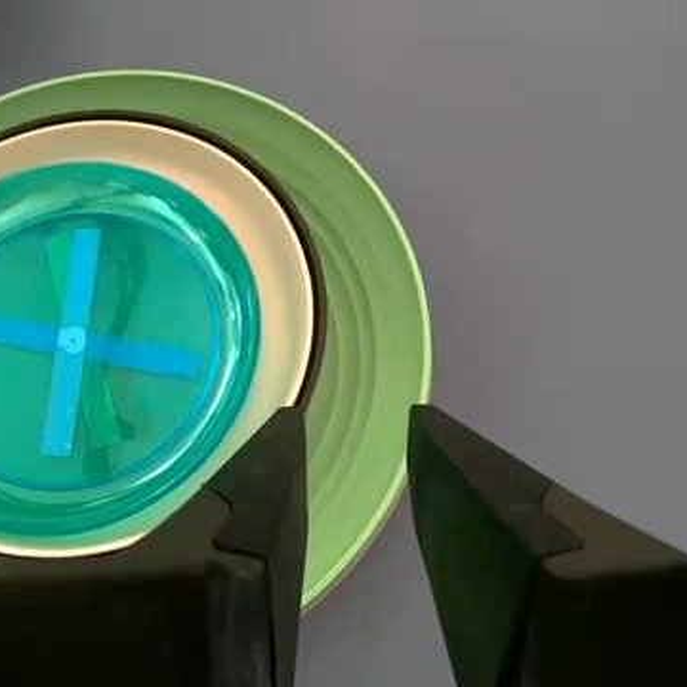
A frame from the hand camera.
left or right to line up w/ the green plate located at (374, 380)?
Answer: Horizontally, the green plate located at (374, 380) is offset from the gripper to the right.
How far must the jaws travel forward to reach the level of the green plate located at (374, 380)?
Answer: Looking down the gripper's axis, the fingertips are behind the green plate located at (374, 380) by 0.145 meters.
